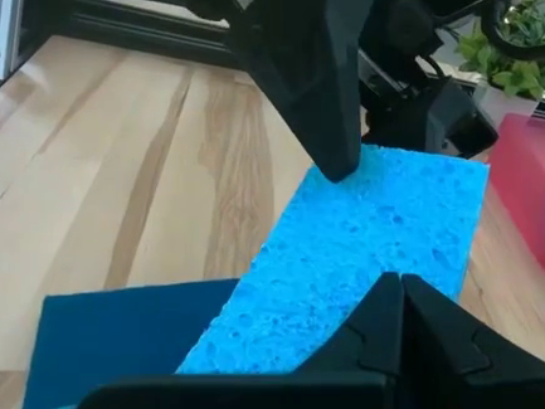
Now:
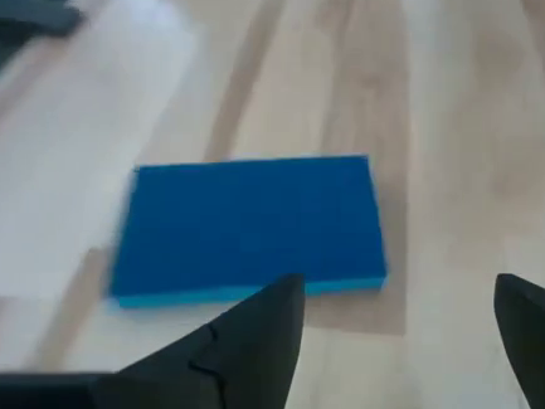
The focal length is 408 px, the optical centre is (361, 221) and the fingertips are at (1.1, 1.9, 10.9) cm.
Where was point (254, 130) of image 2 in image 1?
[149, 256]
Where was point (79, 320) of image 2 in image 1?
out of view
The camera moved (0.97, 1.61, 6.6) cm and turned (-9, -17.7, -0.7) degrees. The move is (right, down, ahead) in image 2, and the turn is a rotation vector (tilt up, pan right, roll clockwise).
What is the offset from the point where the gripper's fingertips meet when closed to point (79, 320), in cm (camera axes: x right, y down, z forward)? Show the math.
In image 1: out of view, so can't triangulate
Estimated depth ~ 19.2 cm
Right of the camera = (x - centre x) * depth / focal length = (79 - 361) * 19.2 / 408 = -13.3 cm
Down from the camera = (y - centre y) * depth / focal length = (320 - 221) * 19.2 / 408 = 4.7 cm
Offset = (right, down, depth) - fingertips = (-13.3, 4.7, 19.2) - (1.1, 1.9, 10.9) = (-14.4, 2.8, 8.3) cm
Between the fingers? no
